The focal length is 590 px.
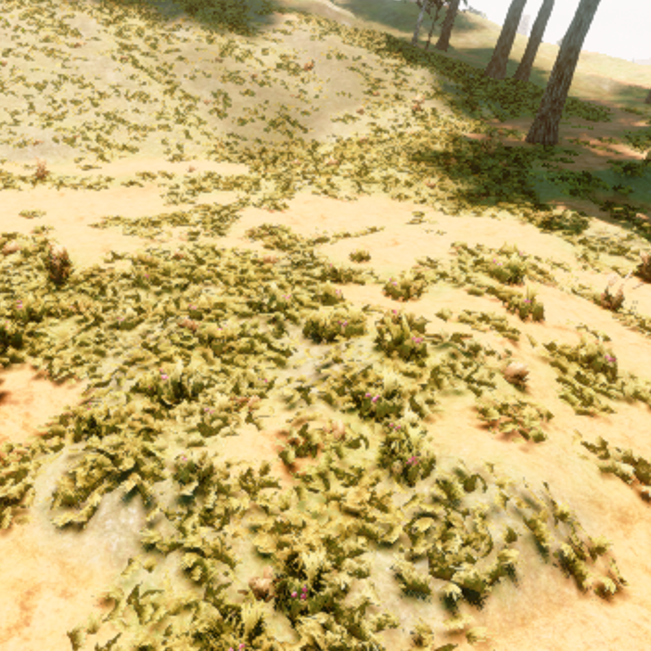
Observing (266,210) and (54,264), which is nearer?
(54,264)

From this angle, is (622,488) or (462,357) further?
(462,357)

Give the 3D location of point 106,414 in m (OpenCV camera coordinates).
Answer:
(-3.18, 1.29, 8.19)

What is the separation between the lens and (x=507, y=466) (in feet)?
23.3

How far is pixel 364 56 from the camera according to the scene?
30.3 metres

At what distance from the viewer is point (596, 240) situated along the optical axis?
1638 cm

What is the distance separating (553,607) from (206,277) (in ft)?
27.7

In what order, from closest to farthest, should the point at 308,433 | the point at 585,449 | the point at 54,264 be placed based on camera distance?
the point at 308,433
the point at 585,449
the point at 54,264

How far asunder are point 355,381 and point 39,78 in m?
22.8

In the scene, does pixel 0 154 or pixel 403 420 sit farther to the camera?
pixel 0 154

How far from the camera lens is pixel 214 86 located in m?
26.1

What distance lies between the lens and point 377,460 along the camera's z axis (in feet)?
23.9

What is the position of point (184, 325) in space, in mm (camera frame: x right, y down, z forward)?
(-2604, -5, 10557)

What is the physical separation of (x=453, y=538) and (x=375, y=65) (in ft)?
92.6

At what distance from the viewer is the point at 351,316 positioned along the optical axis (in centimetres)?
992

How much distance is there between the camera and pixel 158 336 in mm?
10249

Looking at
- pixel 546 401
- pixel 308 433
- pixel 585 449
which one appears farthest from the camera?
pixel 546 401

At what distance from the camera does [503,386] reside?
29.0 ft

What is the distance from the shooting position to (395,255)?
13477mm

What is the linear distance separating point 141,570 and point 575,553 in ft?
14.6

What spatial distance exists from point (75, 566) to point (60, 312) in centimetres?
605

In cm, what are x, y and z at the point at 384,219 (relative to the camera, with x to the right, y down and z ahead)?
(151, -293, 1686)

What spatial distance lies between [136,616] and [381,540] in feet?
8.54
